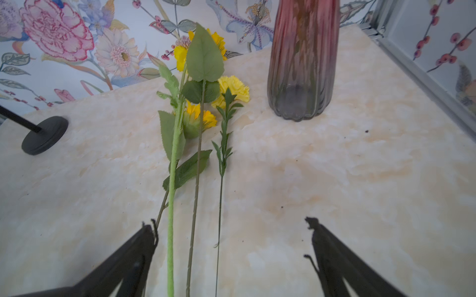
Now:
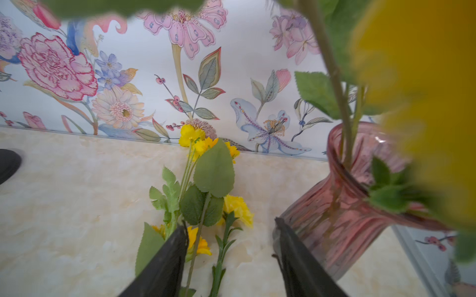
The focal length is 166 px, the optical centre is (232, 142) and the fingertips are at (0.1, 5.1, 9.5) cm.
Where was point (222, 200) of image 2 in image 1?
[218, 83]
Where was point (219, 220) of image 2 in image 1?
[218, 99]
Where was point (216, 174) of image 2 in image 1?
[205, 62]
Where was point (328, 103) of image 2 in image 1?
out of view
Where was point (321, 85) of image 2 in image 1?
out of view
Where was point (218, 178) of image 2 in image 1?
[208, 65]
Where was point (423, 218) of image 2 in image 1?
out of view
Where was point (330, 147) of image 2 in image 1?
out of view
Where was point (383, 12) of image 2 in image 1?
out of view
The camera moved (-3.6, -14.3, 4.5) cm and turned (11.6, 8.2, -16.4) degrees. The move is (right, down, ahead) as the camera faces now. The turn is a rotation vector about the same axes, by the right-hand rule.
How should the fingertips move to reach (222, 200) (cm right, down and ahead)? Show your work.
In image 1: (218, 83)
Lens distortion: small, but non-square pixels can throw off triangulation
Depth by eye ≈ 28.5 cm
Right of the camera ≈ -1.7 cm
Down from the camera ≈ 9.2 cm
Offset = (right, down, depth) - fingertips = (-1.7, 9.2, 28.5) - (0.1, 5.1, 9.5) = (-1.8, 4.1, 19.0) cm
Between the fingers? no
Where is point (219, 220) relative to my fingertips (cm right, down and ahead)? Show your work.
In image 1: (218, 99)
Lens distortion: small, but non-square pixels can throw off triangulation
Depth by eye ≈ 26.8 cm
Right of the camera ≈ -2.1 cm
Down from the camera ≈ 11.7 cm
Offset = (right, down, depth) - fingertips = (-2.1, 11.7, 26.8) - (0.1, 5.1, 9.5) = (-2.2, 6.6, 17.3) cm
Between the fingers? no
